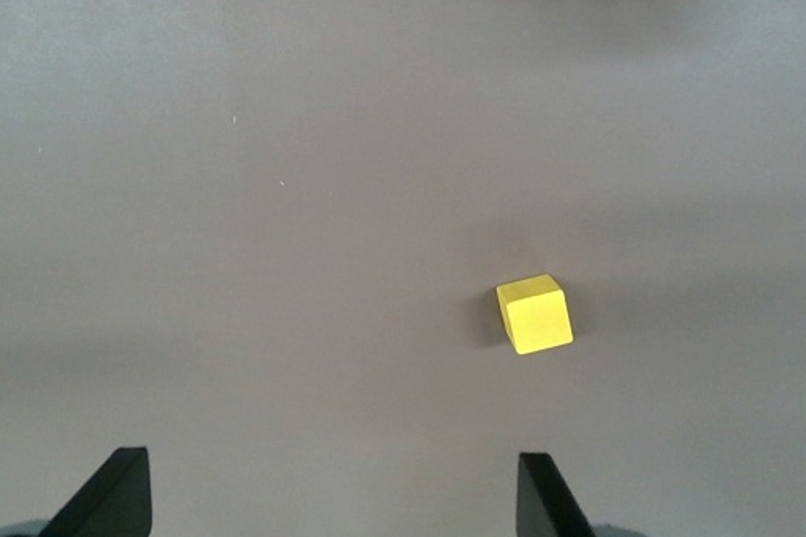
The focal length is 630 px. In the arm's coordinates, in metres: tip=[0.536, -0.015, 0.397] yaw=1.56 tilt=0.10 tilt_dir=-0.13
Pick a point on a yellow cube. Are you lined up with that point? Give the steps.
Yellow cube: pixel (533, 306)
Going straight down, the gripper lands at: (369, 212)
Offset right in the image ≈ 0.137 m
Offset up in the image ≈ -0.074 m
Image right, in the arm's axes = (cos(yaw), sin(yaw)) = (cos(1.56), sin(1.56)) = (0.011, 1.000)
Image up, in the arm's axes = (-sin(yaw), cos(yaw)) = (-1.000, 0.011)
Move = offset right * image right + offset up * image up = 0.137 * (0.011, 1.000) + (-0.074) * (-1.000, 0.011) = (0.076, 0.136) m
Goal = tip + move = (0.536, -0.015) + (0.076, 0.136) = (0.612, 0.121) m
Distance to move = sqrt(0.076^2 + 0.136^2) = 0.156 m
Lined up (within 0.02 m)? 0.156 >= 0.02, so no
